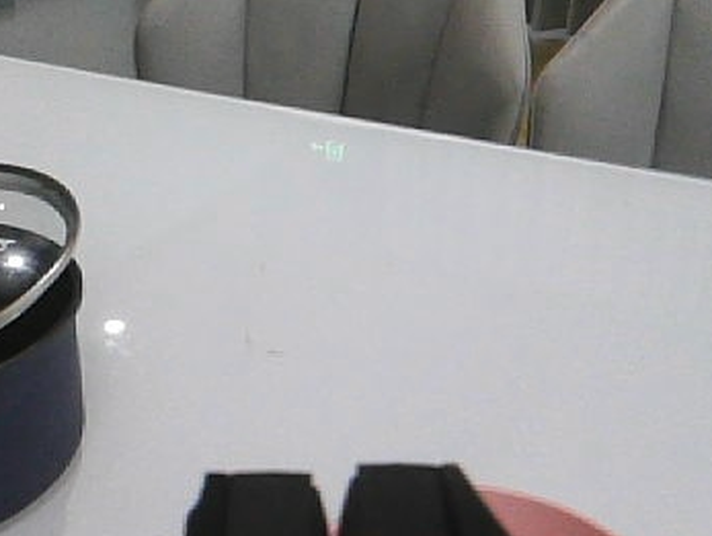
> Of the two, the spot at column 161, row 1 and the spot at column 78, row 524, which is closest to the camera?
spot at column 78, row 524
> How much further from the camera does the spot at column 122, row 251 appear to be than the spot at column 298, row 520 in millimetres? Leave out the unit.
592
> What's the distance to the spot at column 495, row 83 from the camera position in millimetres? Leave out the unit.
1085
> From the camera, how far is the spot at column 491, row 376 in millimetres? Leave out the unit.
573
> How far off is the spot at column 684, row 23 from whoever took this picture in millimetres? Leave out the unit.
1083
> For the log: distance between the spot at column 78, row 524 and the spot at column 122, row 251 in millimetres? Leave out the unit.
278
> how far the spot at column 495, row 83 from the spot at column 491, row 376
(in millimetres) Leave out the unit.
577
> How far is the spot at column 161, row 1 located from the spot at column 298, row 520 in millimetres? Leave out the unit.
1192
